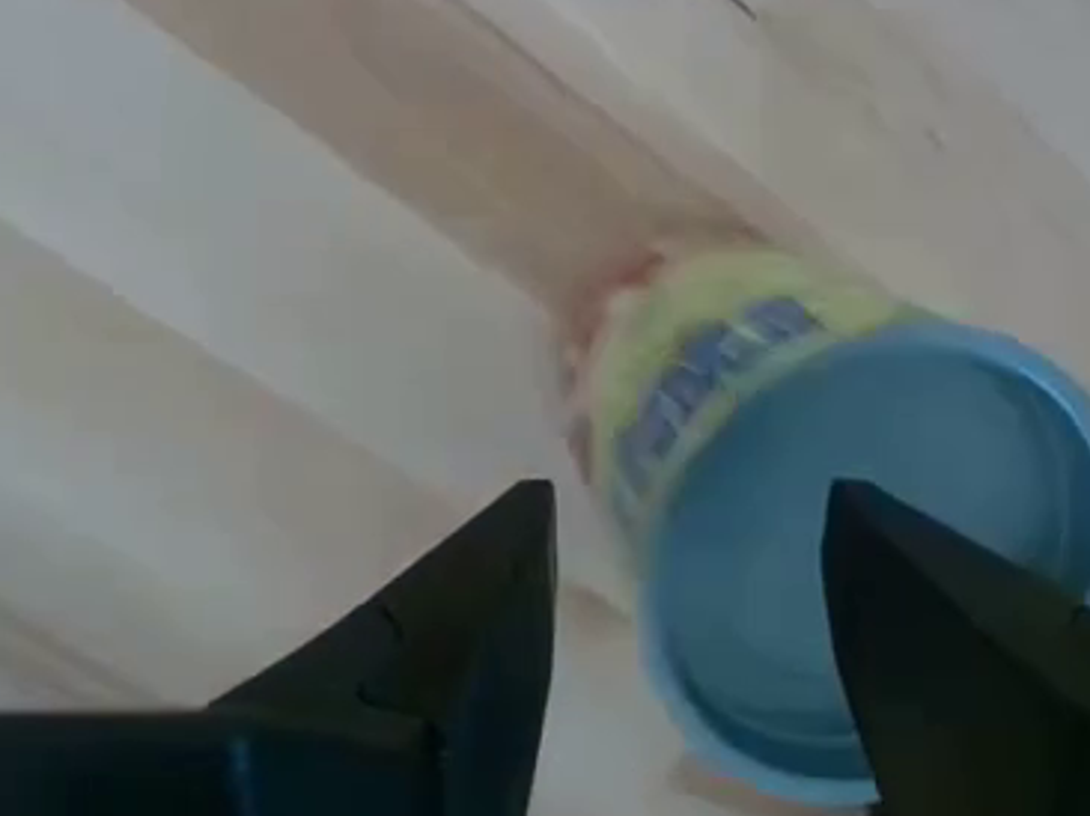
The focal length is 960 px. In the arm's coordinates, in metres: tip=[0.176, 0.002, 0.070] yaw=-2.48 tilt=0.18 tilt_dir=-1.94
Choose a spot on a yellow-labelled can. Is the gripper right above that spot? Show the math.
Yellow-labelled can: at (784, 480)
Where the gripper would land: (681, 522)
Gap right in the picture ~ 0.013 m
Gap up in the picture ~ 0.002 m
Picture right, in the arm's axes = (cos(yaw), sin(yaw)) = (cos(-2.48), sin(-2.48)) = (-0.789, -0.614)
Picture up, in the arm's axes = (-sin(yaw), cos(yaw)) = (0.614, -0.789)
Move = gap right * picture right + gap up * picture up = 0.013 * (-0.789, -0.614) + 0.002 * (0.614, -0.789) = (-0.009, -0.010) m
Goal = tip + move = (0.176, 0.002) + (-0.009, -0.010) = (0.167, -0.008) m
Length of the move = sqrt((-0.009)**2 + (-0.010)**2) = 0.013 m
Lined up (within 0.02 m)? 0.013 < 0.02, so yes
